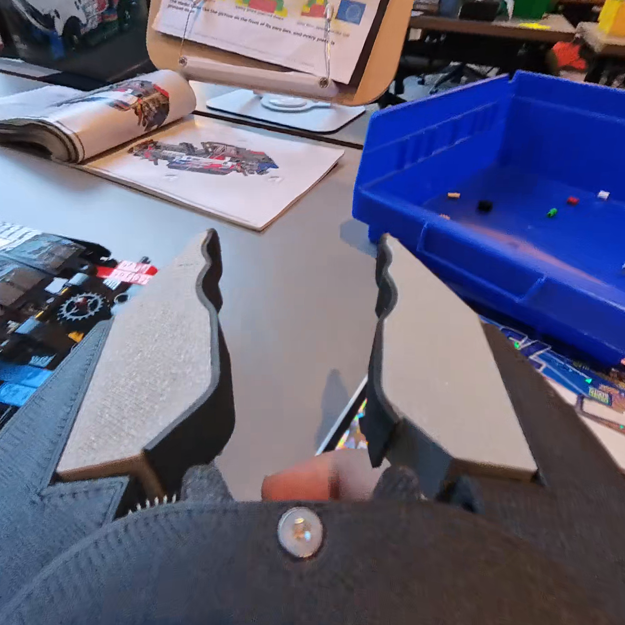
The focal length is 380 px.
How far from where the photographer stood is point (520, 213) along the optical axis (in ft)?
1.222

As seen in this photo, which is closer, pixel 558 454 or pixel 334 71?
pixel 558 454

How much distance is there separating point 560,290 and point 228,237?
0.776 feet

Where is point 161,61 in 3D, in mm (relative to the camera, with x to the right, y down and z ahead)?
(-207, -345, 468)

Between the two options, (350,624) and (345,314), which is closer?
(350,624)

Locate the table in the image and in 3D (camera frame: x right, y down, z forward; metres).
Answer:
[287, 262], at (-0.021, -0.043, 0.294)

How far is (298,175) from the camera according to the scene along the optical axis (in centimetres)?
39.8

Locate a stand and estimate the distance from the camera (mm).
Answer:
(248,79), 438 mm

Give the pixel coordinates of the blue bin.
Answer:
[457,140]

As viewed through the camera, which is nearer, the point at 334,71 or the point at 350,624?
the point at 350,624

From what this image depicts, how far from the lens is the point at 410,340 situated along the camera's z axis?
89 millimetres

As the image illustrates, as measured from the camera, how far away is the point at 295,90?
0.434m

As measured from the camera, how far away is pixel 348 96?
0.432 meters

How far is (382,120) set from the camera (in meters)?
0.265

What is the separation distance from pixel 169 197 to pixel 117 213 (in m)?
0.048

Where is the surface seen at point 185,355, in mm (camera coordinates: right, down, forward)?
(-28, 9, 82)

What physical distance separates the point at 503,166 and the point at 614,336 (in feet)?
1.034

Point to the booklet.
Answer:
(190, 164)

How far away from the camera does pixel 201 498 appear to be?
0.059 m

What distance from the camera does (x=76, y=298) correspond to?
0.560 ft

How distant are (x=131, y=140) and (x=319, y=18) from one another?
10.63 inches
